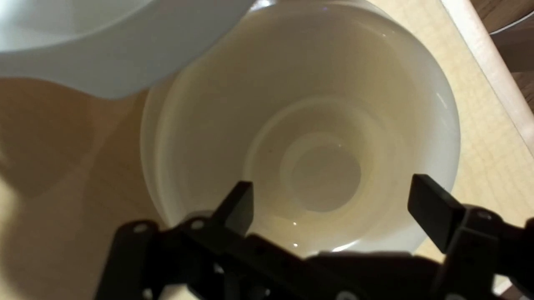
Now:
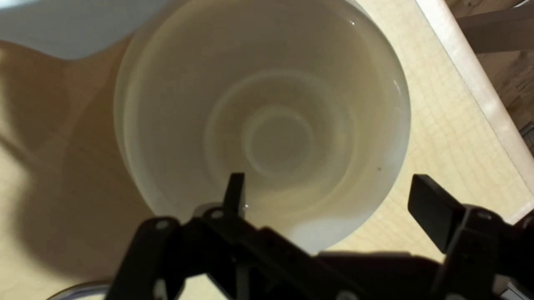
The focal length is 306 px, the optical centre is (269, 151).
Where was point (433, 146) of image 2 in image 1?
[469, 171]
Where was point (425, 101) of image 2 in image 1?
[462, 125]
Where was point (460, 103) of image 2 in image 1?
[498, 127]
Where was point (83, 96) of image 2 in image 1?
[108, 127]
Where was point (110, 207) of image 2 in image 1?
hidden
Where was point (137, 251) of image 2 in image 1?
on the gripper
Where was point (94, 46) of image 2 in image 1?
[140, 84]
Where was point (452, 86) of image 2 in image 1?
[489, 109]
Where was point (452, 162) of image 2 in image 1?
[488, 188]
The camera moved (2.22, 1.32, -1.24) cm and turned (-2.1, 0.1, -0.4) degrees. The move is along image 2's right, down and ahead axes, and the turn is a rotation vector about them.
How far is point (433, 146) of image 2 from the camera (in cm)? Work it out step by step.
In image 1: (469, 171)
Lens distortion: small
Corrected for the turn = (469, 171) rotated by (2.1, -0.1, 0.4) degrees = (468, 161)
Shift in x = 468 - 433 = 35 px
Pixels from centre = 468 - 269 = 199 px
Depth = (focal length · move right - pixels from centre · move ahead) / shift = (306 · 2.22 - 199 · (-1.24)) / 35 = (679.32 - (-246.76)) / 35 = 926.08 / 35 = 26.5 cm
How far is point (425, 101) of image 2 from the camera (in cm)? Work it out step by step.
In image 1: (462, 125)
Lens distortion: small
Corrected for the turn = (462, 125) rotated by (2.1, -0.1, 0.4) degrees = (462, 115)
Shift in x = 462 - 425 = 37 px
Pixels from centre = 462 - 269 = 193 px
Depth = (focal length · move right - pixels from centre · move ahead) / shift = (306 · 2.22 - 193 · (-1.24)) / 37 = (679.32 - (-239.32)) / 37 = 918.64 / 37 = 24.8 cm
